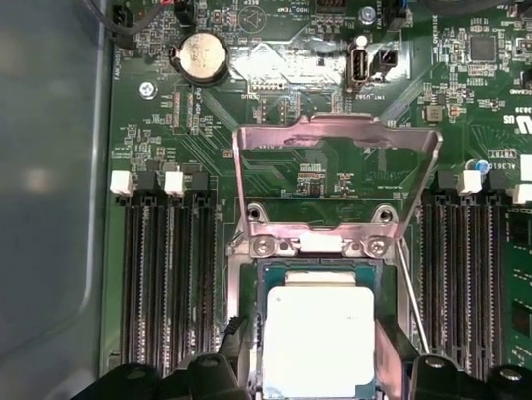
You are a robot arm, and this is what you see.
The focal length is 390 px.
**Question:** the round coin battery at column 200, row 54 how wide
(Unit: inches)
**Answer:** 0.9

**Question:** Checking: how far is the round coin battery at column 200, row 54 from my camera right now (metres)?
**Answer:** 0.165

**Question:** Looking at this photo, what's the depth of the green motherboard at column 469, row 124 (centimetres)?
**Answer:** 17.1

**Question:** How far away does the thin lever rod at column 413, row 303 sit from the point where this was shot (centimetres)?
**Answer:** 16.3

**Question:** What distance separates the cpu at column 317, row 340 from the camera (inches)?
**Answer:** 5.9

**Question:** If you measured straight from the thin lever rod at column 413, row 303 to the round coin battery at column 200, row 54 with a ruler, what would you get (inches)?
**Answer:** 5.4

